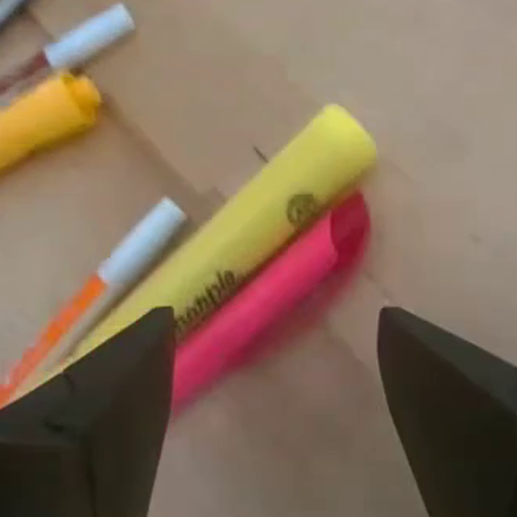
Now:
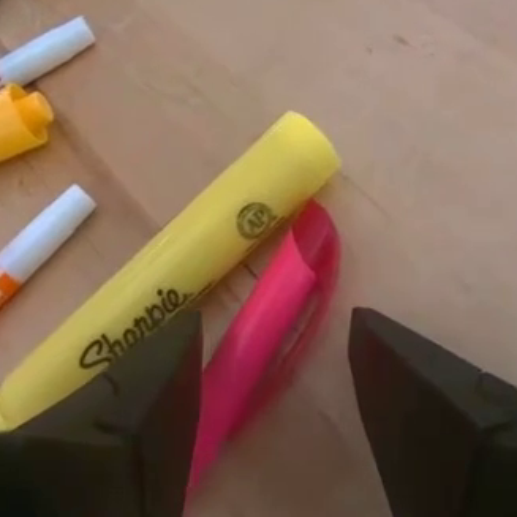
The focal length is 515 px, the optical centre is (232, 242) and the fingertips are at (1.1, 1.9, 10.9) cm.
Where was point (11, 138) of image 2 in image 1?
[64, 120]
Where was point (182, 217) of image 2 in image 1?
[233, 204]
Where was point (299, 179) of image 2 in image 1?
[340, 170]
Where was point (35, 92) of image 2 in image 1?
[83, 77]
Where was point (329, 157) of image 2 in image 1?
[367, 149]
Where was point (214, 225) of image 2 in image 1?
[265, 213]
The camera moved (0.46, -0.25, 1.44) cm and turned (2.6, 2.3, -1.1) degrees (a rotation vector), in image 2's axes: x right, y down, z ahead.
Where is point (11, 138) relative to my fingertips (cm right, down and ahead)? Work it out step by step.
Same point in image 1: (64, 120)
Lens distortion: small
With the camera's turn undone = (64, 120) rotated by (-2.6, -2.3, 1.1) degrees = (45, 140)
Parallax in x = 45 - 11 = 34 px
Pixels from centre = 45 - 232 = -187 px
Depth = (focal length × move right - pixels from centre × move ahead) / parallax = (515 × 0.46 - (-187) × 1.44) / 34 = (236.9 - (-269.28)) / 34 = 506.18 / 34 = 14.9 cm
Right of the camera = (x - centre x) × depth / focal length = (11 - 232) × 14.9 / 515 = -6.4 cm
Down from the camera = (y - centre y) × depth / focal length = (138 - 242) × 14.9 / 515 = -3.0 cm
From the fingertips = (right, down, depth) - fingertips = (-6.4, -3.0, 14.9) - (1.1, 1.9, 10.9) = (-7.5, -4.9, 4.0) cm
Between the fingers? no
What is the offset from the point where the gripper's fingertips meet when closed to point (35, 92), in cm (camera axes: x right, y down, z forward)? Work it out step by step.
Same point in image 1: (83, 77)
Lens distortion: small
With the camera's turn undone = (83, 77) rotated by (-2.6, -2.3, 1.1) degrees = (66, 98)
Parallax in x = 66 - 35 = 31 px
Pixels from centre = 66 - 232 = -166 px
Depth = (focal length × move right - pixels from centre × move ahead) / parallax = (515 × 0.46 - (-166) × 1.44) / 31 = (236.9 - (-239.04)) / 31 = 475.94 / 31 = 15.4 cm
Right of the camera = (x - centre x) × depth / focal length = (35 - 232) × 15.4 / 515 = -5.9 cm
Down from the camera = (y - centre y) × depth / focal length = (92 - 242) × 15.4 / 515 = -4.5 cm
From the fingertips = (right, down, depth) - fingertips = (-5.9, -4.5, 15.4) - (1.1, 1.9, 10.9) = (-7.0, -6.4, 4.5) cm
Between the fingers? no
